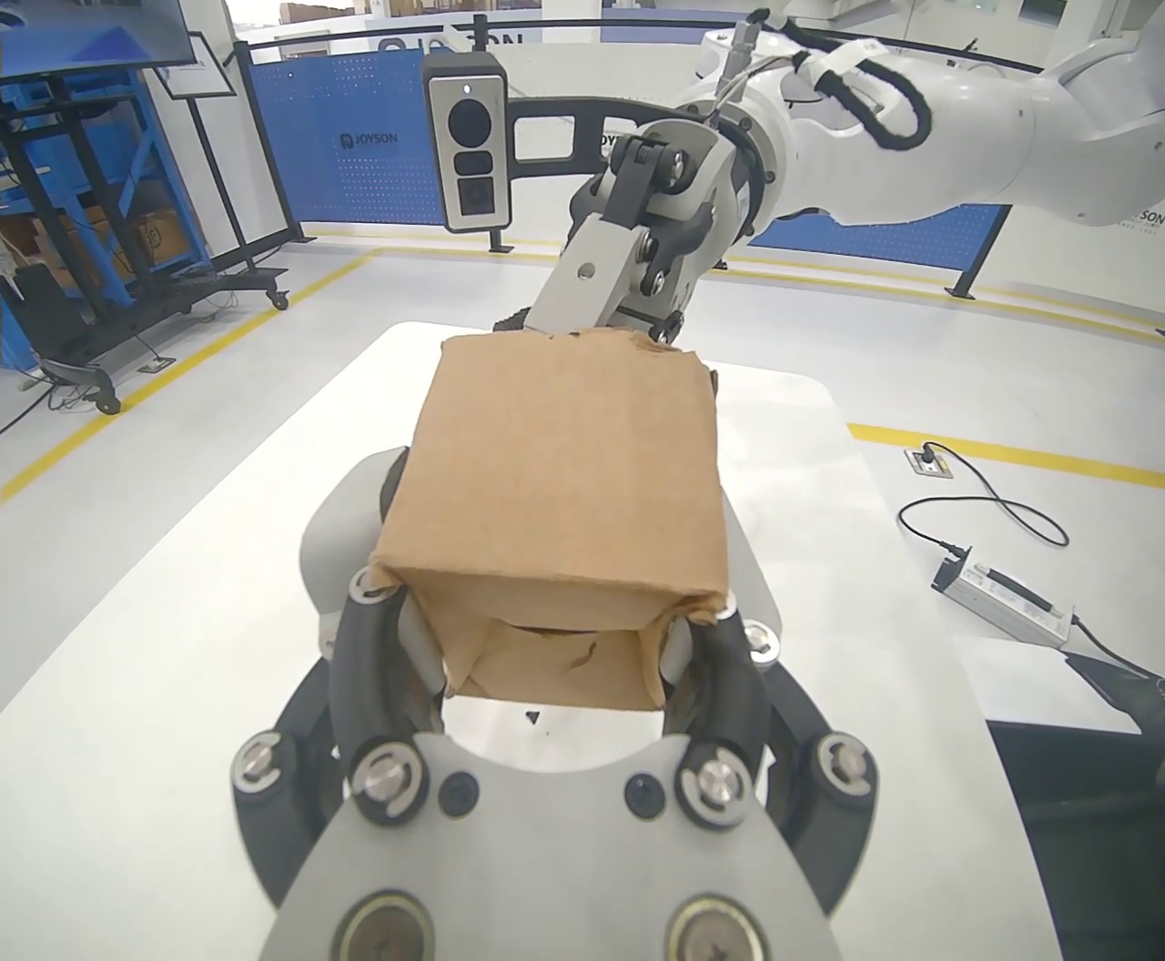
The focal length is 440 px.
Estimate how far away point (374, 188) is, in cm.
275.2
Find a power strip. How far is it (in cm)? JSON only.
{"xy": [1002, 595], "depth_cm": 93.6}
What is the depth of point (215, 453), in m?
1.337
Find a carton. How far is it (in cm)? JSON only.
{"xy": [555, 475], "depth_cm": 9.7}
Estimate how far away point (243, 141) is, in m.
2.521
